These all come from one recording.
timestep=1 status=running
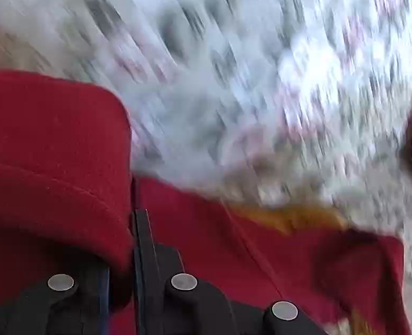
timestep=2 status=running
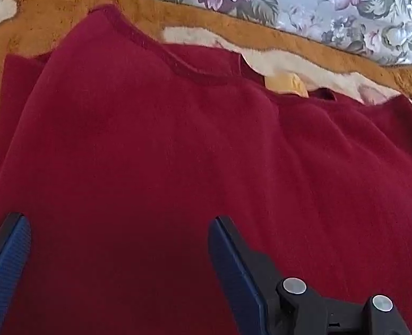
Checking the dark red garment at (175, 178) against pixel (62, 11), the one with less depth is the dark red garment at (175, 178).
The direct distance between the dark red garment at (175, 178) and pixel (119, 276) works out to 4.9 centimetres.
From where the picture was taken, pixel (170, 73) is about 17.4 centimetres away.
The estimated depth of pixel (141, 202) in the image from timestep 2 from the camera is 13.1 centimetres.
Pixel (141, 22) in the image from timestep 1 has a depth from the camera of 25.1 centimetres.
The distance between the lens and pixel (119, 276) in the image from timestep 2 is 11.5 centimetres.
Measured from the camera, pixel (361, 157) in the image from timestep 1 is 48.0 centimetres away.
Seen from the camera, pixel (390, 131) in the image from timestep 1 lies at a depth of 50.6 centimetres.
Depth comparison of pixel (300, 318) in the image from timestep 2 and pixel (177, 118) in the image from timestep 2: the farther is pixel (177, 118) in the image from timestep 2.
